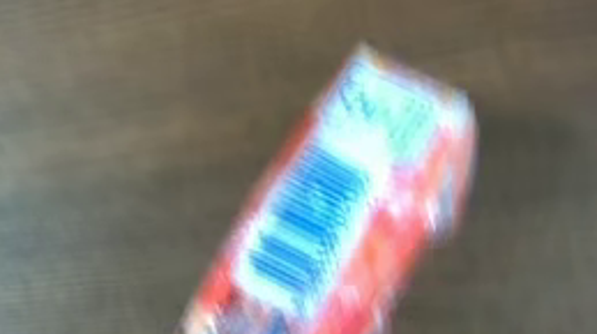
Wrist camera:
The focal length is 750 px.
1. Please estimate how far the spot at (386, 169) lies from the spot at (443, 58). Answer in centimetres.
Approx. 6.7 cm.
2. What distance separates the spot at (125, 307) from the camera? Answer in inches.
Approx. 7.3 in.
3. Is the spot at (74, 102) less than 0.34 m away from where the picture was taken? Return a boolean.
True
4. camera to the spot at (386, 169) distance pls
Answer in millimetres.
Approx. 132 mm.
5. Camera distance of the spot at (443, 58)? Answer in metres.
Approx. 0.190 m.
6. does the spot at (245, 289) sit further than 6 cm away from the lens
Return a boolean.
True
